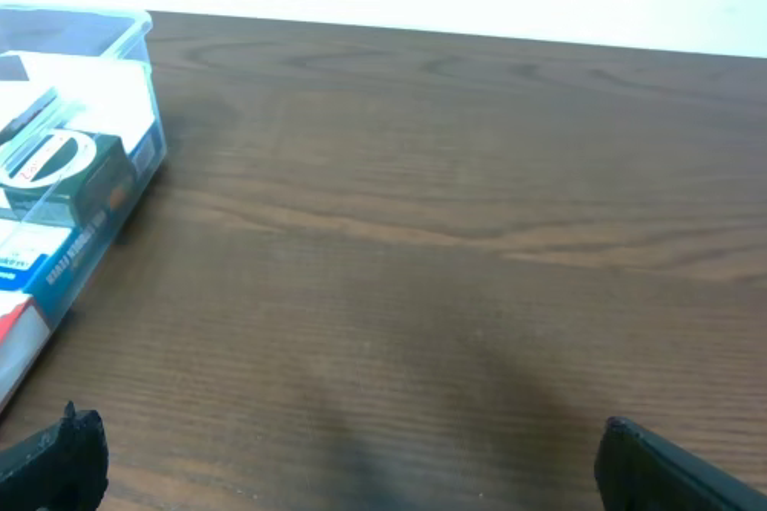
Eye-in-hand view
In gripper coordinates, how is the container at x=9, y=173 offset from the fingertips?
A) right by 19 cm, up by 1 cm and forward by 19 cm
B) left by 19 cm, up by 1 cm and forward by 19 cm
B)

